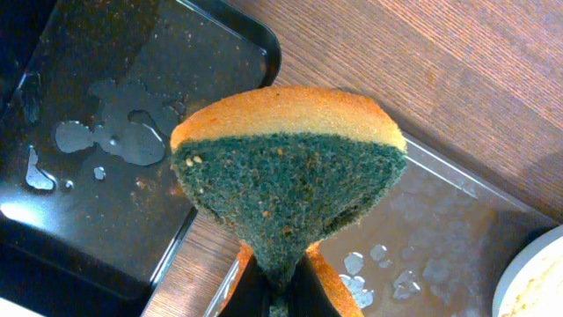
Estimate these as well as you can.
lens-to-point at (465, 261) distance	28 cm
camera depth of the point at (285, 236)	7 cm
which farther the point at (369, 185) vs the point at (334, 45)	The point at (334, 45)
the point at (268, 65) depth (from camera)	24 cm
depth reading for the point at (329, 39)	24 cm
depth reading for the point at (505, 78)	26 cm
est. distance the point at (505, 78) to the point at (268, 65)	22 cm
